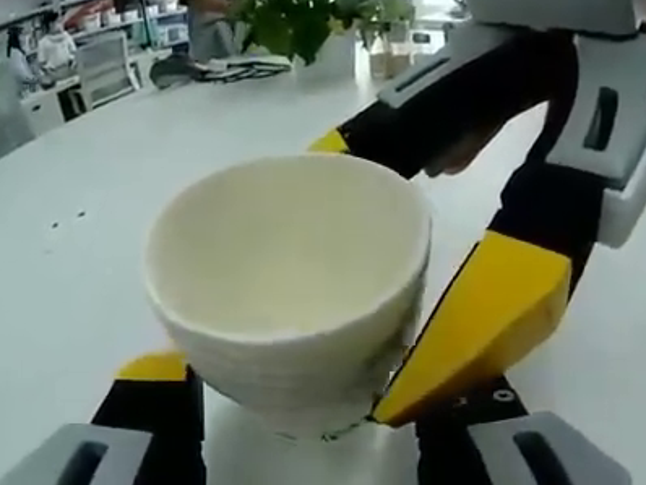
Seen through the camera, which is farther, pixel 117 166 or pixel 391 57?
pixel 391 57

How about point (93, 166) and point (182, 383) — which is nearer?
point (182, 383)

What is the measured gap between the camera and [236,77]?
2.522 ft

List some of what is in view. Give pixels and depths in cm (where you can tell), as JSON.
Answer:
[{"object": "green potted plant", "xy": [315, 4], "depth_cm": 50.8}, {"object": "white bench", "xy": [7, 270]}]

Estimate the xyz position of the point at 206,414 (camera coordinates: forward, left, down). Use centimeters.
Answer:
(15.4, 5.7, 9.0)

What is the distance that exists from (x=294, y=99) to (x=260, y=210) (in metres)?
0.516

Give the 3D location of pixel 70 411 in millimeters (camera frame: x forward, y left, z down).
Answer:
(143, 143, 107)

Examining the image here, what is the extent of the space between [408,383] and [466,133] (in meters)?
0.100

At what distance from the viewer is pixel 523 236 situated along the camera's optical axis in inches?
2.67

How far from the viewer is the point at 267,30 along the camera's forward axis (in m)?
0.587

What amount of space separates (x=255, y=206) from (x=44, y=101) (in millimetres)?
2746

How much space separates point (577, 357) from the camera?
15.1 cm

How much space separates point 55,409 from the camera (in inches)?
5.56

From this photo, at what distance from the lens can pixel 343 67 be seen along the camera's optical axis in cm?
65.5

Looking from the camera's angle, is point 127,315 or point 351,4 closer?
point 127,315

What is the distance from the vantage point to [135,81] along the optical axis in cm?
228.9

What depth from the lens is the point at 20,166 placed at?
47.8 centimetres

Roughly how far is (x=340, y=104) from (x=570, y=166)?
496mm
